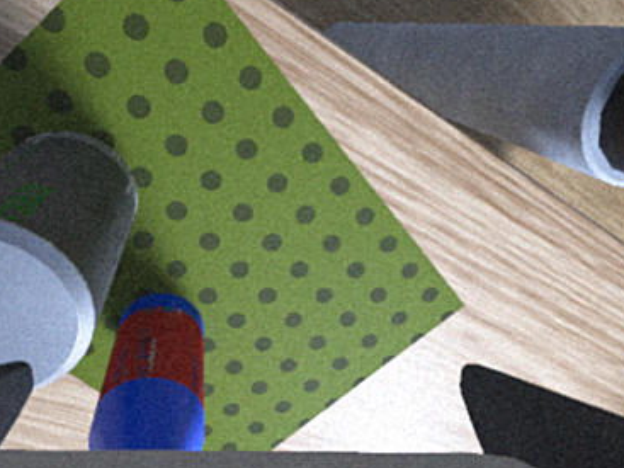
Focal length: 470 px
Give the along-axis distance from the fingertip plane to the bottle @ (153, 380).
Approximately 10.1 centimetres.

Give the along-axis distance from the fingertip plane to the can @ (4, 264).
Approximately 4.0 centimetres.

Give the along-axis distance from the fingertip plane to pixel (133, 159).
Approximately 16.2 centimetres.

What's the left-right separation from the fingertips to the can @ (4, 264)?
7.4 centimetres left.

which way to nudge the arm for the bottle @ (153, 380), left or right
Left.

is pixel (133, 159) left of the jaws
Yep.

